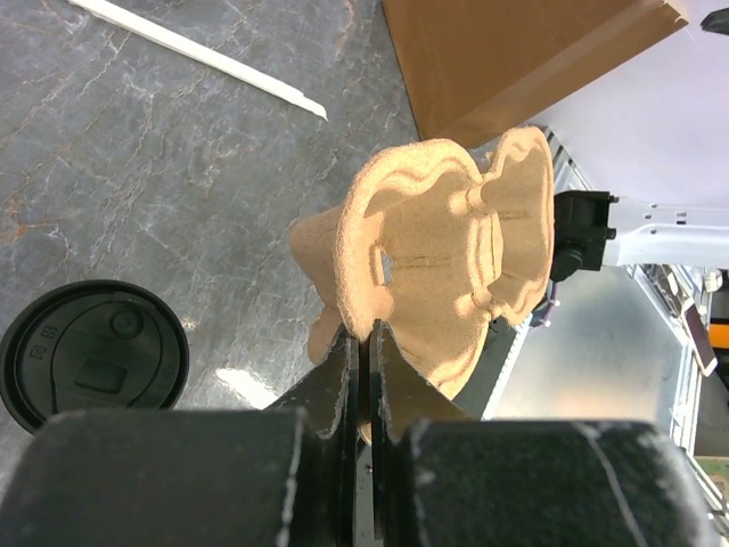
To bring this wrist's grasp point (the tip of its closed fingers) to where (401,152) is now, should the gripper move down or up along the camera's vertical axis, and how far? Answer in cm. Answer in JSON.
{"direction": "up", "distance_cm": 5.7}

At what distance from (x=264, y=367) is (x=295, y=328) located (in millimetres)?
45

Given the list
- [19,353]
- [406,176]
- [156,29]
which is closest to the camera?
[406,176]

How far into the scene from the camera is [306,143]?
462mm

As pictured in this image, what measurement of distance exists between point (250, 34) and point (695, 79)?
59.9cm

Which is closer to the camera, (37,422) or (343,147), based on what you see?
(37,422)

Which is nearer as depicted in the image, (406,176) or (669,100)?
(406,176)

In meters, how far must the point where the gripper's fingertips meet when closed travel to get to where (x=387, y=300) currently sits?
0.06

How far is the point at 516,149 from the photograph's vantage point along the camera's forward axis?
0.21 m

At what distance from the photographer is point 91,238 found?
0.33 metres

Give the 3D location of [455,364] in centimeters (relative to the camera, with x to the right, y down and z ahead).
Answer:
(3.5, 3.7, 18.7)

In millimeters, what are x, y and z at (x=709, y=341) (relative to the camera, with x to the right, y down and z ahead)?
(721, 141, 942)

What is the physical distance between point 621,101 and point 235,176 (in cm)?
60.5

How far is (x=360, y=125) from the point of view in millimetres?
512

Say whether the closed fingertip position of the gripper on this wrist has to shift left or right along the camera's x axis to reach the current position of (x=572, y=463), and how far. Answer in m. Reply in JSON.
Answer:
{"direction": "right", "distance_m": 0.016}

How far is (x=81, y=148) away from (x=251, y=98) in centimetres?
16.2

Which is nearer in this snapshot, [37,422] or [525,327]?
[37,422]

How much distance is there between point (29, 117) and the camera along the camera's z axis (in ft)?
1.06

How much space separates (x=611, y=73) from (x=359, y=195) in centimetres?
70.2

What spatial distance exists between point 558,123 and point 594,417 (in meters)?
0.47

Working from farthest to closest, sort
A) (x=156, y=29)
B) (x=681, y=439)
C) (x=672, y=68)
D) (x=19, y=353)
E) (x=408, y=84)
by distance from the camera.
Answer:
1. (x=681, y=439)
2. (x=672, y=68)
3. (x=408, y=84)
4. (x=156, y=29)
5. (x=19, y=353)

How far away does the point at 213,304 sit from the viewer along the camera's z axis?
37.0cm

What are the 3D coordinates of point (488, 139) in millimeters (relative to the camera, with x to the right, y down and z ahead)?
(157, -182, 597)

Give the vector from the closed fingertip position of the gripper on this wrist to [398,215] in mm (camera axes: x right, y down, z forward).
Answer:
(13, -44, 42)

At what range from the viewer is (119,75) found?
0.37 metres

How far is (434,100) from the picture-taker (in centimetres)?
53.7

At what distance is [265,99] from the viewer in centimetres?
44.6
